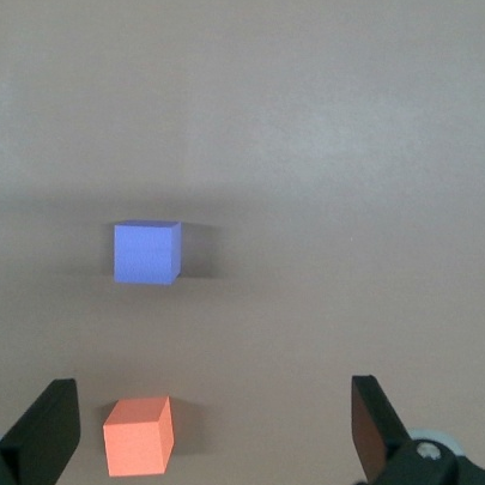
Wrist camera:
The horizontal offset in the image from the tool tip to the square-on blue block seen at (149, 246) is 8.6 cm to the left.
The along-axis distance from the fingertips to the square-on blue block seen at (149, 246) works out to 31.7 cm.
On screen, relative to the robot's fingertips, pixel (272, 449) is lower.
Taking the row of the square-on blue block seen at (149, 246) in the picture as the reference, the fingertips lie below it.
